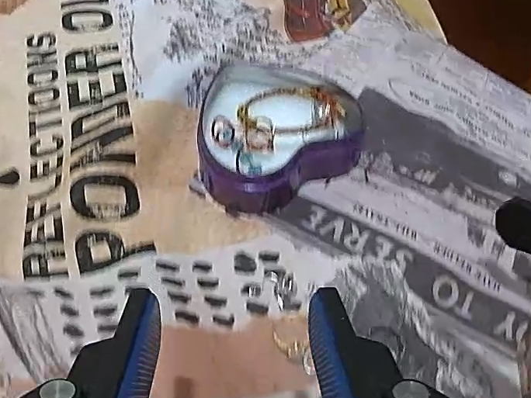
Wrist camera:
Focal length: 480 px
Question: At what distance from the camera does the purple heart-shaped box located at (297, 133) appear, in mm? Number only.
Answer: 273

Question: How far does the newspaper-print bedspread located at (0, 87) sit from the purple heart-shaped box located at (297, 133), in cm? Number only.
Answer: 20.8

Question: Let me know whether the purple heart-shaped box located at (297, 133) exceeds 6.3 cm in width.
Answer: Yes.

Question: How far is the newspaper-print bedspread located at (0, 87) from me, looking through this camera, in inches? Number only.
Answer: 12.0

